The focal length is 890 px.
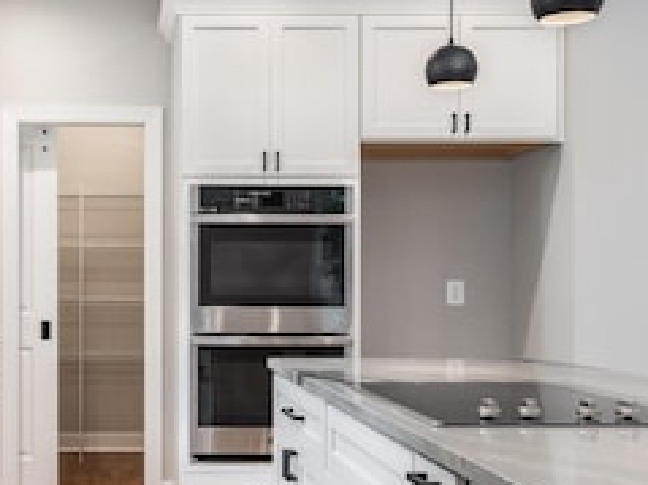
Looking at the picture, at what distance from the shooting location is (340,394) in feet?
7.59

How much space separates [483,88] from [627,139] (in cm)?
70

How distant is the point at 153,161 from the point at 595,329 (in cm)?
226

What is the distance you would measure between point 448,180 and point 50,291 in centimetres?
220

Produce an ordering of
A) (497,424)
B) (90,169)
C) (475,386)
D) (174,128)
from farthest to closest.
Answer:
(90,169) > (174,128) > (475,386) > (497,424)

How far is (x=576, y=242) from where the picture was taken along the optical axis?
4.51 meters

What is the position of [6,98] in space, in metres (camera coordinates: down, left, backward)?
(-0.76, 1.65, -4.45)

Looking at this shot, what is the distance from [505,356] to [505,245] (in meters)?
0.59

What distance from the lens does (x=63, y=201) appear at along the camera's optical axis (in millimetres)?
5844

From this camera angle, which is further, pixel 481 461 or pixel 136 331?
pixel 136 331

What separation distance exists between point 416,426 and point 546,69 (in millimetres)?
3104

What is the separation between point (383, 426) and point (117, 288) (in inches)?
169

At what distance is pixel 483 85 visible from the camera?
14.6 feet

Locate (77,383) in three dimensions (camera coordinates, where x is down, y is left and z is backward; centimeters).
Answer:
(96, 167, -581)

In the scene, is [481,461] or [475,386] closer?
[481,461]

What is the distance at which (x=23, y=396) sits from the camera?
178 inches

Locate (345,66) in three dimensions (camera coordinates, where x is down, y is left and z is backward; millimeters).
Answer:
(-817, -73, -4310)

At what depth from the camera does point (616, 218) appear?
455cm

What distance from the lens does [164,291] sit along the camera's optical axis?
14.9 ft

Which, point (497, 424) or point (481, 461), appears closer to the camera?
point (481, 461)

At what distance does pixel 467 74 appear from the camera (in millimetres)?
3469

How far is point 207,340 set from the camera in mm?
4064

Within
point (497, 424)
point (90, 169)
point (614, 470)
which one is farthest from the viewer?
point (90, 169)
